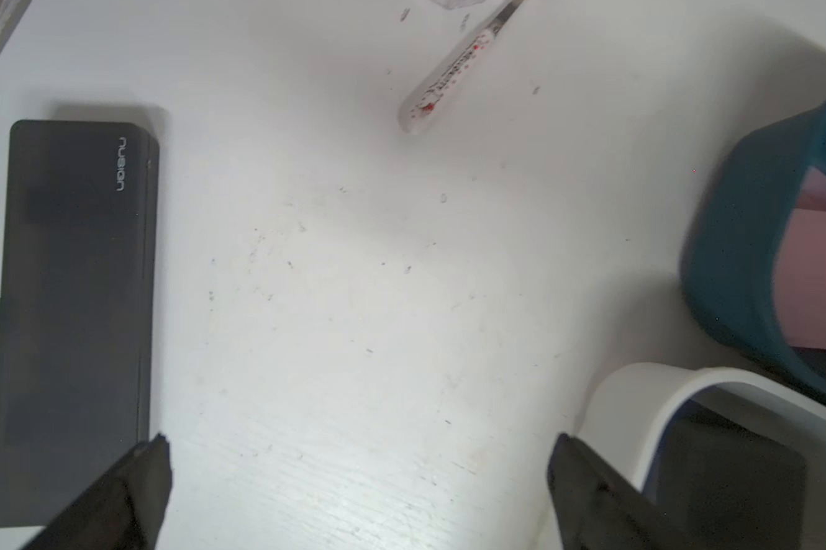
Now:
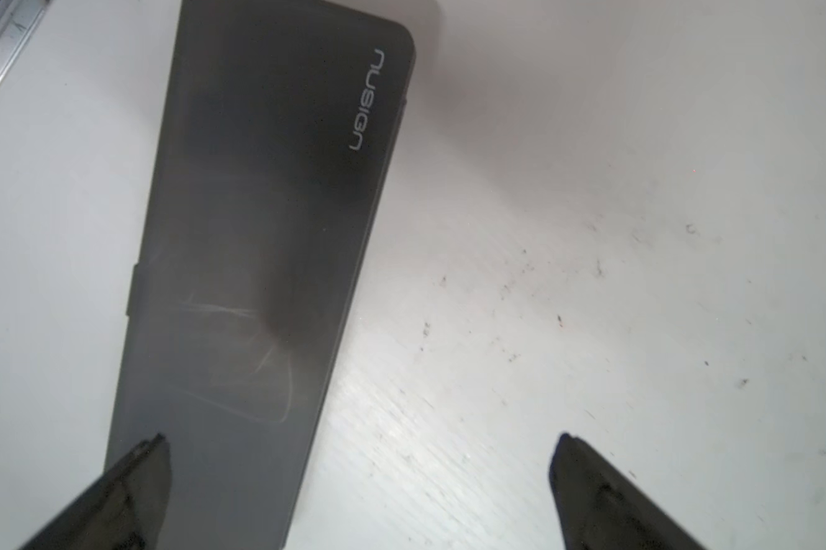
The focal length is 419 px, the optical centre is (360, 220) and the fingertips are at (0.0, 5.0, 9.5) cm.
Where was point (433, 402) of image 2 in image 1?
[228, 344]
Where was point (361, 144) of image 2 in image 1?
[123, 186]
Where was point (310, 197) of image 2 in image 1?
[102, 224]
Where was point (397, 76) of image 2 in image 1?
[135, 146]
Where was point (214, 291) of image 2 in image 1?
[58, 300]
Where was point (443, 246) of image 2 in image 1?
[208, 242]
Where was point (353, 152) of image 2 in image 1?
[119, 192]
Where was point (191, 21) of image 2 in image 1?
[15, 152]
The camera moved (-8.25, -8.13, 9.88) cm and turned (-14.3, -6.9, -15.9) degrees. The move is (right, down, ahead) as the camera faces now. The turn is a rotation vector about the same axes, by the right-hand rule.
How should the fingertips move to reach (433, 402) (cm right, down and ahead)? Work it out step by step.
In image 1: (228, 344)
Lens distortion: small
Corrected for the turn = (228, 344) rotated by (14.3, 6.9, 15.9) degrees = (272, 204)
Disparity in y = 204 − 402 = -198 px
Pixels from centre = 204 − 220 = -16 px
Depth = (focal length × move down − pixels from centre × move ahead) / disparity = (419 × (-8.13) − (-16) × 9.88) / (-198) = (-3406.47 − (-158.08)) / (-198) = -3248.39 / (-198) = 16.4 cm
Right of the camera ≈ 2.8 cm
Down from the camera ≈ 6.7 cm
Offset = (right, down, depth) − fingertips = (2.8, 6.7, 16.4) − (0.0, 5.0, 9.5) = (2.8, 1.7, 6.9) cm
Would closing now pinch that exact spot? no
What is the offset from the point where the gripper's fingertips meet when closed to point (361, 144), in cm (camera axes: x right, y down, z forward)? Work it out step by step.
In image 1: (123, 186)
Lens distortion: small
Corrected for the turn = (123, 186) rotated by (14.3, 6.9, 15.9) degrees = (204, 23)
Disparity in x = 204 − 361 = -157 px
Pixels from centre = 204 − 360 = -156 px
Depth = (focal length × move right − pixels from centre × move ahead) / disparity = (419 × (-8.25) − (-156) × 9.88) / (-157) = (-3456.75 − (-1541.28)) / (-157) = -1915.47 / (-157) = 12.2 cm
Right of the camera = (x − centre x) × depth / focal length = (361 − 360) × 12.2 / 419 = 0.0 cm
Down from the camera = (y − centre y) × depth / focal length = (144 − 220) × 12.2 / 419 = -2.2 cm
Offset = (right, down, depth) − fingertips = (0.0, -2.2, 12.2) − (0.0, 5.0, 9.5) = (0.0, -7.2, 2.7) cm
Would closing now pinch that exact spot? no
